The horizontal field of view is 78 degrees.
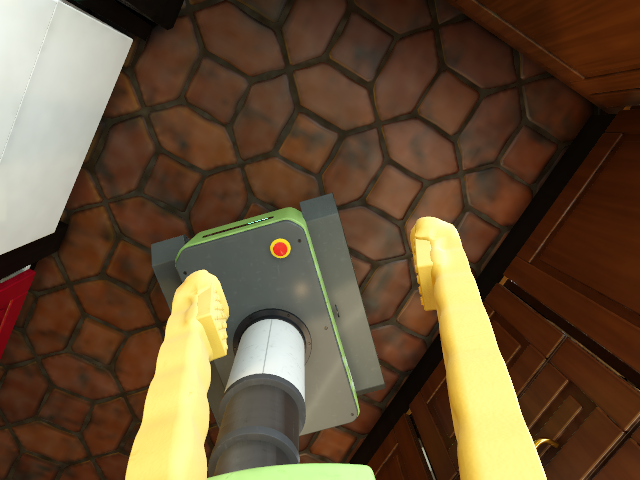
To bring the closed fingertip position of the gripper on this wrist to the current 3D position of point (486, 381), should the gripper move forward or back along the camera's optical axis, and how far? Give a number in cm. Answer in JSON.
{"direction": "back", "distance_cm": 9.5}

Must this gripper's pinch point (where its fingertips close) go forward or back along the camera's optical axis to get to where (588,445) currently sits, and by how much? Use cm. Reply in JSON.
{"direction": "forward", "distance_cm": 46.5}

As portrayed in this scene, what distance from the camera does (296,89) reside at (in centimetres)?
106.2

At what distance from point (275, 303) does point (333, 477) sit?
0.573 metres

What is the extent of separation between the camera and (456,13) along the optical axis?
1029 mm

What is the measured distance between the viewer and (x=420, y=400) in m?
1.102

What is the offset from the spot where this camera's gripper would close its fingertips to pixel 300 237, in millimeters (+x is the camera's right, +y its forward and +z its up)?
(-44, 754, 19)

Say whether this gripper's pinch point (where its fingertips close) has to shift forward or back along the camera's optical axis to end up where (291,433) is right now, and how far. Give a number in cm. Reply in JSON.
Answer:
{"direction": "forward", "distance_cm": 47.2}

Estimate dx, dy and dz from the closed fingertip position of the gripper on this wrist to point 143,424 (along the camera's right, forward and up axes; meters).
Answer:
(-0.040, -0.081, -0.030)

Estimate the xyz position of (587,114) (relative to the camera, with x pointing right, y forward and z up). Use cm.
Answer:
(75.2, 111.3, 35.3)

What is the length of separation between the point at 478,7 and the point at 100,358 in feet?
4.725

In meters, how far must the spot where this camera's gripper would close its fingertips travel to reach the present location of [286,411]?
0.582

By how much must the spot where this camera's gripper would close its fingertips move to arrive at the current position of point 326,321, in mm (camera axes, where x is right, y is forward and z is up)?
(17, 812, -189)

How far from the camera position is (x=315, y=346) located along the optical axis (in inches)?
39.41

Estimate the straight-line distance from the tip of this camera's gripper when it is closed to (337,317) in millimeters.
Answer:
929

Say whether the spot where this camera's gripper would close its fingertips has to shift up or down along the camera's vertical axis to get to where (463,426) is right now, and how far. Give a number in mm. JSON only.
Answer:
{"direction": "down", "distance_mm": 20}

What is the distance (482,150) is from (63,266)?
1.261m

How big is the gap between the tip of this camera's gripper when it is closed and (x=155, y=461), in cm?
10.3

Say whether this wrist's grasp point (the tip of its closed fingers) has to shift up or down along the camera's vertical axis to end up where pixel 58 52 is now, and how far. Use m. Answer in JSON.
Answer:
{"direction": "up", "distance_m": 0.344}

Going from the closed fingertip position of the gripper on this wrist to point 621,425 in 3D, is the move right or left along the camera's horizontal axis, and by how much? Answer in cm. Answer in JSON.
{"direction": "right", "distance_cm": 46.4}
